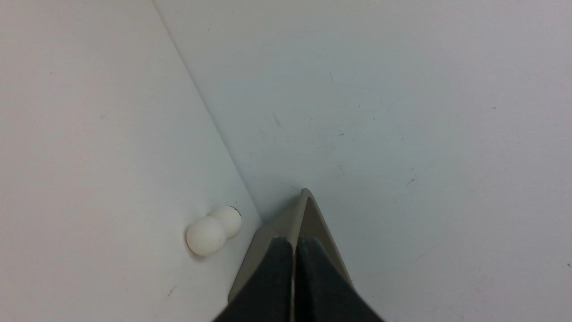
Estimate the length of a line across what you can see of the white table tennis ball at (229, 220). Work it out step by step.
Real size ≈ 3.6 cm
Opposite edges: (219, 207), (238, 232)
Apparent size = √((238 − 219)² + (232 − 207)²) = 31 px
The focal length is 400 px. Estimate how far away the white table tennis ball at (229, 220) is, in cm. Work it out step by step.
Distance from the camera = focal length × real size / apparent size = 400 × 3.6 / 31 = 46.5 cm
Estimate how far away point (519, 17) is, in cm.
47.3
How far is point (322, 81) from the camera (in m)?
0.538
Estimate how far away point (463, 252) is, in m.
0.605
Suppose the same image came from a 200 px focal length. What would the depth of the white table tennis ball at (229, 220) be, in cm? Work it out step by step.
Distance from the camera = focal length × real size / apparent size = 200 × 3.6 / 31 = 23.2 cm
